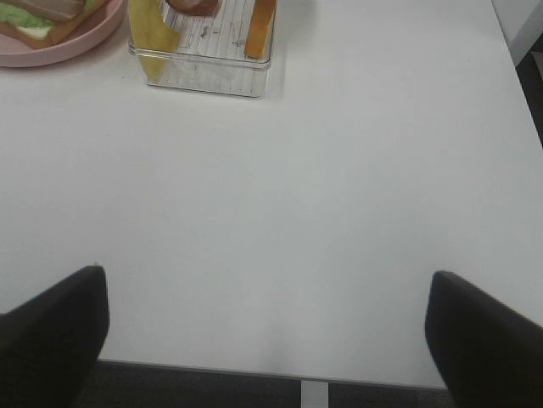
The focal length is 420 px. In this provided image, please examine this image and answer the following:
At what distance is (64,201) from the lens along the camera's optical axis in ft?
1.160

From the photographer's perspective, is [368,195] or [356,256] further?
[368,195]

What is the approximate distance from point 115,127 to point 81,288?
0.321 m

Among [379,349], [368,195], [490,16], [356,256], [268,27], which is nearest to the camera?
[379,349]

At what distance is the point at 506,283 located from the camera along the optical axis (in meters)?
0.349

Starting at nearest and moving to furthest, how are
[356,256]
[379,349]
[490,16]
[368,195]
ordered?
[379,349] < [356,256] < [368,195] < [490,16]

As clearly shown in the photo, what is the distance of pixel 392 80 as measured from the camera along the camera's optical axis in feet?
1.502

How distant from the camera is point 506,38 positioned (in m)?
0.531

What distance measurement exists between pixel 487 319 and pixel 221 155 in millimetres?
316

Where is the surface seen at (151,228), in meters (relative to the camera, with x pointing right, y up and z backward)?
(-0.098, -0.032, -0.348)

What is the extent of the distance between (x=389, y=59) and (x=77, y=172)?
0.343m

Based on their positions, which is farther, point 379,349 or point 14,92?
point 14,92

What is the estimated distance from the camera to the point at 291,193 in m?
0.376

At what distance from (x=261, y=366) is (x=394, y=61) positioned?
34.8cm

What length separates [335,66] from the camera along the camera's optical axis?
46.1 cm

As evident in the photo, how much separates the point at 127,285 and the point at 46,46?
0.265 meters

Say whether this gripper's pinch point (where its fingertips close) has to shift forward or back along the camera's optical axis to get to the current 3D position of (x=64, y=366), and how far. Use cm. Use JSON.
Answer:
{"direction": "back", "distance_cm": 2.5}

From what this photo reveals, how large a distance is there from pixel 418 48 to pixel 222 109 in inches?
9.49

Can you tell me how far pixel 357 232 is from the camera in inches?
14.21

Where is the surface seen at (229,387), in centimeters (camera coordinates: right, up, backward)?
(-2.9, -13.7, -29.6)

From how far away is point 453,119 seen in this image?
436 mm

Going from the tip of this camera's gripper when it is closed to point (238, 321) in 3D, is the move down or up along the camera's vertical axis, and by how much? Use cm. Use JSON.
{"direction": "down", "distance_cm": 6.7}

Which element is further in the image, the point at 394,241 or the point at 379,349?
the point at 394,241

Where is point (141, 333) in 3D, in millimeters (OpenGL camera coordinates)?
(-94, -104, -306)

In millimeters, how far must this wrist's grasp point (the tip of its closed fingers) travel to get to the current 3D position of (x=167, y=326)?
215

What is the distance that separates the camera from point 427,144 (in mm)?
417

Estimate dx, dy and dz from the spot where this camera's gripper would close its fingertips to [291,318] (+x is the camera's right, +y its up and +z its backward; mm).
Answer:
(15, -66, -199)
